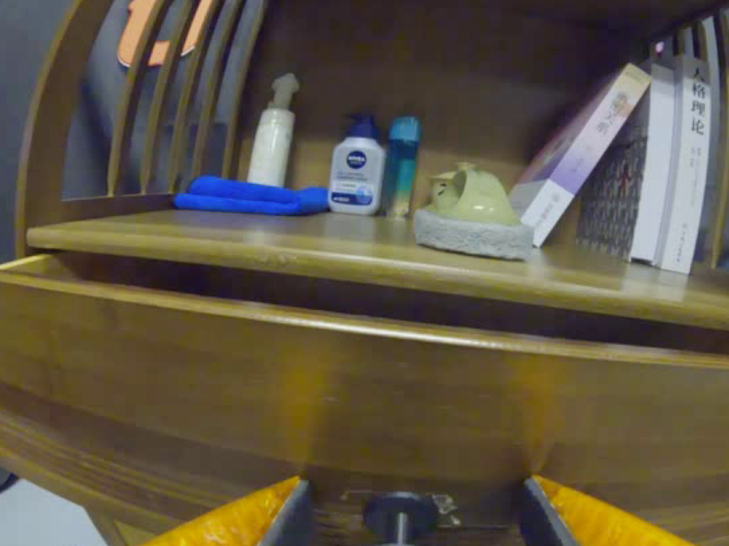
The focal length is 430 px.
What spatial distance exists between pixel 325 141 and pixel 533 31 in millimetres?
331

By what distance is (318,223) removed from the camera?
0.356m

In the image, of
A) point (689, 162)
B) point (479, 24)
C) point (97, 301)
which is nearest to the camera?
point (97, 301)

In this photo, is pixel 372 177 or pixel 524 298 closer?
pixel 524 298

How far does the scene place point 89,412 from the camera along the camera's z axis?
0.150 meters

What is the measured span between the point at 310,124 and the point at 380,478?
51.5 cm

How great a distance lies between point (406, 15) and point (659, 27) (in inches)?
13.24

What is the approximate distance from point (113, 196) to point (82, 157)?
2.241 feet

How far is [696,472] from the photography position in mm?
122

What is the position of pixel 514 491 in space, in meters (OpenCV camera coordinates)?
(0.053, 0.092, 0.133)

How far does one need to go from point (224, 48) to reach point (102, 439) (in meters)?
0.484

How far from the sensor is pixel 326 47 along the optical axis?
0.511 m

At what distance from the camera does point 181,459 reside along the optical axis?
0.147 meters

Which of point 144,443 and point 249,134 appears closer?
point 144,443

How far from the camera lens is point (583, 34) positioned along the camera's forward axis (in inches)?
17.59

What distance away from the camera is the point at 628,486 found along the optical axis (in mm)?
127

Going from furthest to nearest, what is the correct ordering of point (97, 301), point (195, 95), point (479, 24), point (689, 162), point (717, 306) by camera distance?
point (479, 24), point (195, 95), point (689, 162), point (717, 306), point (97, 301)

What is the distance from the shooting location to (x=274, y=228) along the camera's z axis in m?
0.293

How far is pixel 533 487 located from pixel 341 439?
0.069 meters

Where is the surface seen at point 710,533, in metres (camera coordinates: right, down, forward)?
(0.174, 0.151, 0.125)

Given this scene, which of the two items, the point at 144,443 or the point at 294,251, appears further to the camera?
the point at 294,251

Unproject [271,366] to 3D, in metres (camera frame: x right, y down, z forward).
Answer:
(-0.030, 0.034, 0.133)

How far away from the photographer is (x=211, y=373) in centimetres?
13.7
